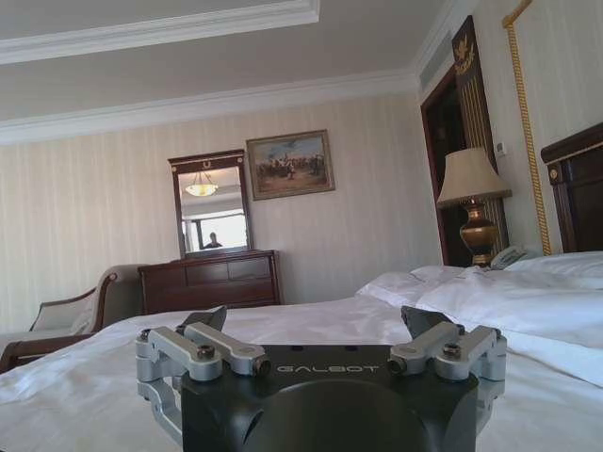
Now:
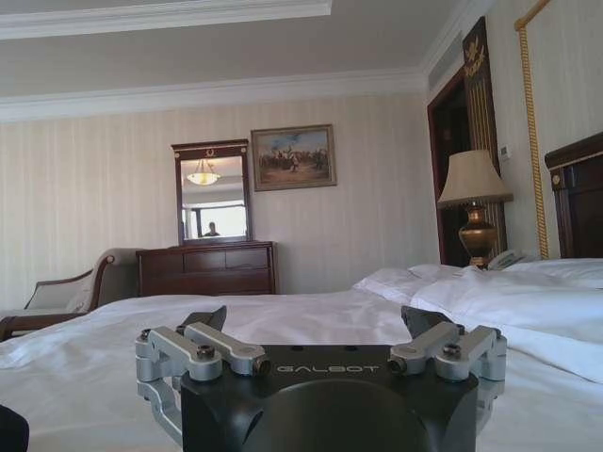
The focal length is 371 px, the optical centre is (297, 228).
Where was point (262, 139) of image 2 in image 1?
[258, 148]
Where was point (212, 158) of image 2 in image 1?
[209, 170]
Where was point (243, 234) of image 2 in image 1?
[244, 243]
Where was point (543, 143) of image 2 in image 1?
[538, 138]
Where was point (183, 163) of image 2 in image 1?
[180, 176]
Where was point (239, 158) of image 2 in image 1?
[236, 168]
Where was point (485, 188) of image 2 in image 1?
[483, 186]
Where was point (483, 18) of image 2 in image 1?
[471, 17]
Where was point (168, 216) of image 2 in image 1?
[168, 229]
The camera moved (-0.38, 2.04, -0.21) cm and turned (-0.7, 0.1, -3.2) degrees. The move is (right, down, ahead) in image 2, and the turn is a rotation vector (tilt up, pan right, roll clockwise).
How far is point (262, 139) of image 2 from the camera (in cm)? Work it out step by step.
Match in image 1: (258, 148)
Lens distortion: small
Corrected for the turn = (258, 148) rotated by (0.7, -0.1, 3.2) degrees = (262, 141)
Parallax in y = 141 - 139 = 2 px, too small to triangulate
Depth by eye: about 358.4 cm
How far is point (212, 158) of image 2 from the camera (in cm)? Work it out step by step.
Match in image 1: (209, 170)
Lens distortion: small
Corrected for the turn = (209, 170) rotated by (0.7, -0.1, 3.2) degrees = (212, 160)
Parallax in y = 160 - 158 = 2 px, too small to triangulate
Depth by eye: about 354.6 cm
